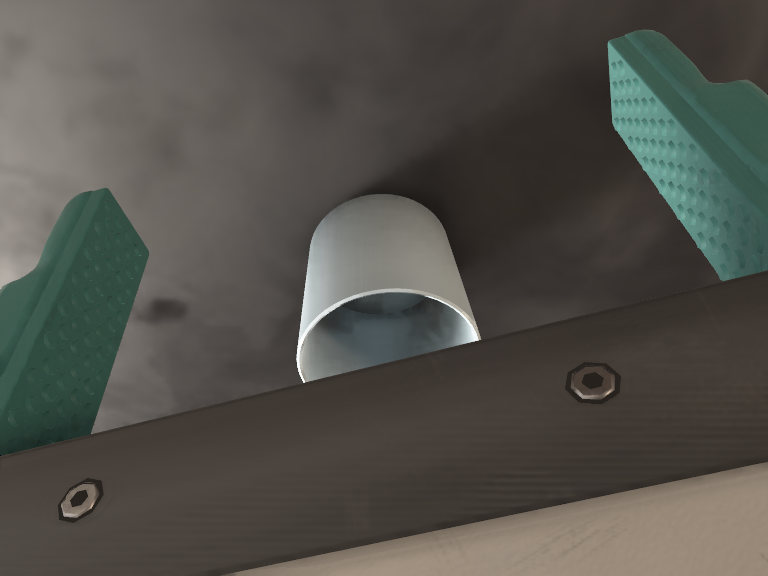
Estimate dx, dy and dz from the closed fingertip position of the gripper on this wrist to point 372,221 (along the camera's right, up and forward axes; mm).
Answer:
(2, -8, 64)

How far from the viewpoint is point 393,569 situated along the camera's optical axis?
0.169 ft

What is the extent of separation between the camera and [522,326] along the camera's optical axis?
0.276m

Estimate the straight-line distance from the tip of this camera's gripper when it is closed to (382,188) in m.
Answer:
0.079

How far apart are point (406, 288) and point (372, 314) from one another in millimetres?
69

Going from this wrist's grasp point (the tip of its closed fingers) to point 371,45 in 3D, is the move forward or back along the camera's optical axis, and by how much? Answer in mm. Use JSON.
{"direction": "forward", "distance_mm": 47}

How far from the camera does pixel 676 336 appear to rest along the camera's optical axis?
0.061 metres

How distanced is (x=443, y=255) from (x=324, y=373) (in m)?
0.055

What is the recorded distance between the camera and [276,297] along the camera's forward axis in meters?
0.257

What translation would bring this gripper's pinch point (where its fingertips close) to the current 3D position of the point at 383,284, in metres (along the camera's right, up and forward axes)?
(0.006, -0.029, 0.037)

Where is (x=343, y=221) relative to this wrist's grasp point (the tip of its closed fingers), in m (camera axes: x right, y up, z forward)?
(-0.008, -0.008, 0.070)

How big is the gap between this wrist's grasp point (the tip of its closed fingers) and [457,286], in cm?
6.7

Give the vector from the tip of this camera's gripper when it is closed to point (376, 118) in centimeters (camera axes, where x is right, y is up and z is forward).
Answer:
(0.3, 2.4, 6.2)

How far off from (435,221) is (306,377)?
6.9cm

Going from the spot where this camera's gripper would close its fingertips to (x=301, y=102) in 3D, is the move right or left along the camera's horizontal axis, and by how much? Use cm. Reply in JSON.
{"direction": "left", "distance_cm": 2.0}

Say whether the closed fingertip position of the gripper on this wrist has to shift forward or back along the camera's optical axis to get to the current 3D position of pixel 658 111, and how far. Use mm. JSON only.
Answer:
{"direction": "back", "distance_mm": 33}

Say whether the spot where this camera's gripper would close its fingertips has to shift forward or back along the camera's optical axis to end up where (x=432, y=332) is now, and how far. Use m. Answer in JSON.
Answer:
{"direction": "forward", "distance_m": 0.088}

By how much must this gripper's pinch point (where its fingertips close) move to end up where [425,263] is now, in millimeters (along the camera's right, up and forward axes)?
(18, -22, 50)

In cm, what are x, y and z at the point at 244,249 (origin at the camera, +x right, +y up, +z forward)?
(-5.0, 1.4, 24.1)

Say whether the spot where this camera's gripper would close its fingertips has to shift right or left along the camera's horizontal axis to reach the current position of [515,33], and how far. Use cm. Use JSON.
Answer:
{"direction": "right", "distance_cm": 4.4}
